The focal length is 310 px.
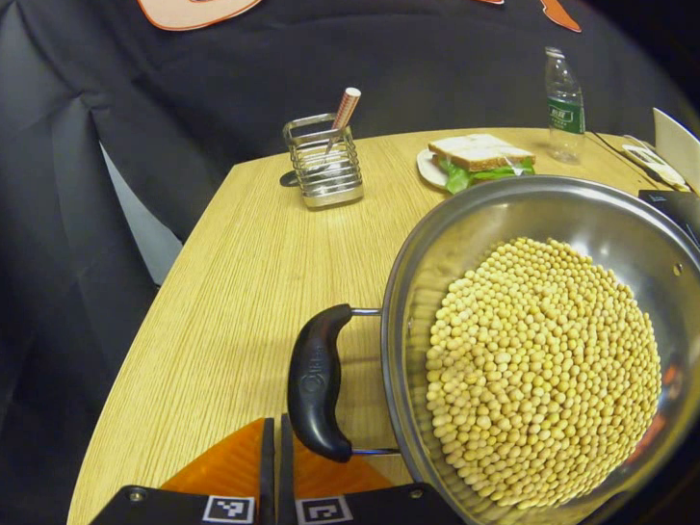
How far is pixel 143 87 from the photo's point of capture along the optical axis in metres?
0.462

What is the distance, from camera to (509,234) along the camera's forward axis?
7.83 inches

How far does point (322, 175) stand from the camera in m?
0.297

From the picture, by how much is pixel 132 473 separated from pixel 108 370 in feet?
2.048

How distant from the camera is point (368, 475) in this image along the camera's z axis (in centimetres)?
8.2

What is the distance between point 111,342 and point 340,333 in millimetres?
666

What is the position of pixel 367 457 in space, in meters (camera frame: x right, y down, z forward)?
(0.016, 0.105, 0.123)

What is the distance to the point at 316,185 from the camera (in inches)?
11.80

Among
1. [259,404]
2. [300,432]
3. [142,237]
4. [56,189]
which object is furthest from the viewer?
[142,237]

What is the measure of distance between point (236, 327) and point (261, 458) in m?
0.125

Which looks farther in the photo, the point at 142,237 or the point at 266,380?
the point at 142,237

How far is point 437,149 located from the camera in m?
0.320

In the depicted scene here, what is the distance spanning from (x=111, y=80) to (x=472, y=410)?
82.8 cm

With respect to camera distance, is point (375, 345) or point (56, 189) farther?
point (56, 189)

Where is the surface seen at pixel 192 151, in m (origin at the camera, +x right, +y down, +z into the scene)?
(-0.352, -0.304, 0.610)

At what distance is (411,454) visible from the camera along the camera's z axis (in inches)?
3.47

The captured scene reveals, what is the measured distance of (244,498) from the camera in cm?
5.8
